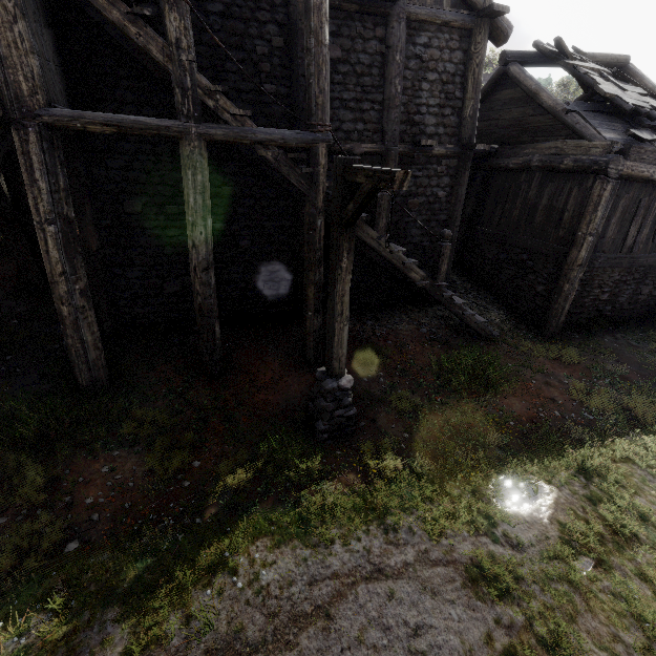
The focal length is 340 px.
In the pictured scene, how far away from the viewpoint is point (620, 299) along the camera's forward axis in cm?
1133

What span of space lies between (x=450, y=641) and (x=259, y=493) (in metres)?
2.99

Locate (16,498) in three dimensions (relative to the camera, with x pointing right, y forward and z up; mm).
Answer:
(-4353, 4669, -2373)

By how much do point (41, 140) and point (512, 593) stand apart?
362 inches

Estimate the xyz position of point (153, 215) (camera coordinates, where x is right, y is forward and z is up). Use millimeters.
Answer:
(-4178, 8021, 2691)

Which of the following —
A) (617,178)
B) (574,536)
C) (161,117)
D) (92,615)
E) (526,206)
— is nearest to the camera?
(92,615)

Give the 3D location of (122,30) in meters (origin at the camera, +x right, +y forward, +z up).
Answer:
(-3.13, 5.09, 4.52)

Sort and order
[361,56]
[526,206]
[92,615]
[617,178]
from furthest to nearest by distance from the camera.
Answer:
[526,206]
[617,178]
[361,56]
[92,615]

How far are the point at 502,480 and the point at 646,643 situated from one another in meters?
2.25

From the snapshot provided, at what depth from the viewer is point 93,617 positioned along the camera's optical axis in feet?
12.0

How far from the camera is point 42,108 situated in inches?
200

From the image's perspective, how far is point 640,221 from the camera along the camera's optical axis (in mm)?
10177

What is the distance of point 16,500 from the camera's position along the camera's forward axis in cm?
463

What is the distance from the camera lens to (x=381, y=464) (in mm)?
5813

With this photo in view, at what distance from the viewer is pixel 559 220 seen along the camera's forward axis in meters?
10.2

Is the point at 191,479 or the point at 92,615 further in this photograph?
the point at 191,479

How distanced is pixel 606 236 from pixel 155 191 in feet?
41.0

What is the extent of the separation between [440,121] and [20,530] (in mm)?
11935

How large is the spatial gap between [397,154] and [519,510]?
8.50m

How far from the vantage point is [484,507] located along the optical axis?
5181mm

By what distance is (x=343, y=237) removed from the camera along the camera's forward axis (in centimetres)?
495

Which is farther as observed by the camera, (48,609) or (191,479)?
(191,479)
